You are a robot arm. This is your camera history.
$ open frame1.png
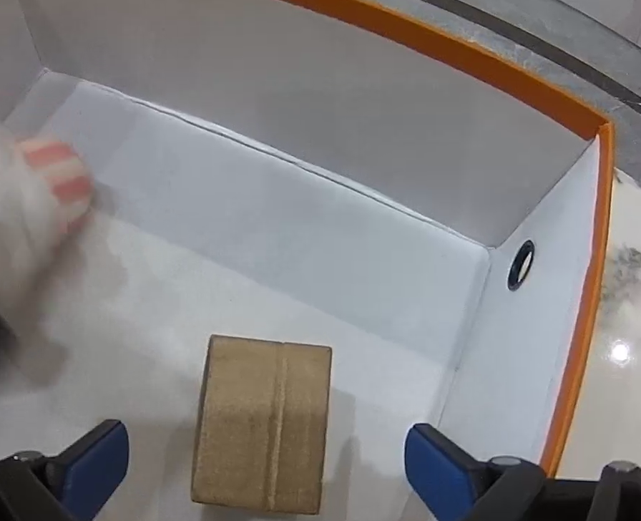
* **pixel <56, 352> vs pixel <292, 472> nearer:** pixel <292, 472>
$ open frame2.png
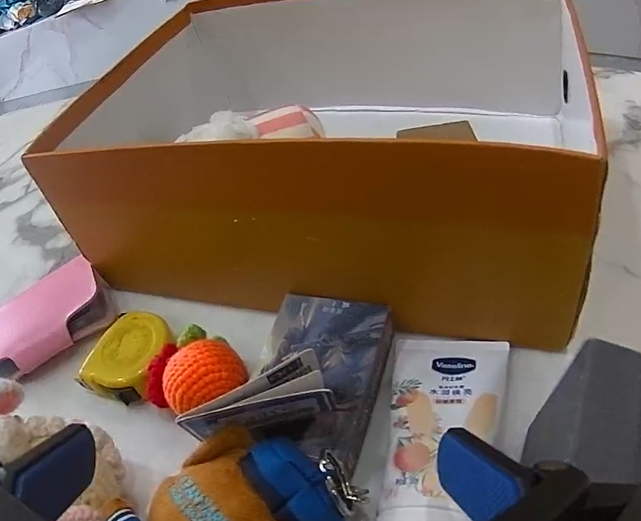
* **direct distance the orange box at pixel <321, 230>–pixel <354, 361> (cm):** 6.2
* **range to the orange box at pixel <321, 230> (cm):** 24.1
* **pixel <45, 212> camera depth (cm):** 45.2
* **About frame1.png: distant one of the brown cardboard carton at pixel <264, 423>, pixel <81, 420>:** pixel <81, 420>
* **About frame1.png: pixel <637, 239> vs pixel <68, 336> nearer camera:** pixel <68, 336>
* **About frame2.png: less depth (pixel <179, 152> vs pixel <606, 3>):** pixel <179, 152>
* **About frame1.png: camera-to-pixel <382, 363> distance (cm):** 27.3
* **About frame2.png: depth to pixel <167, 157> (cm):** 23.6
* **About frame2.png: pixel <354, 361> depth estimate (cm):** 24.5
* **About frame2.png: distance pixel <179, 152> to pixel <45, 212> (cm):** 29.2
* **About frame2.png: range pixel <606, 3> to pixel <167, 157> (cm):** 136.7
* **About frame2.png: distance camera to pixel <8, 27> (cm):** 178.5
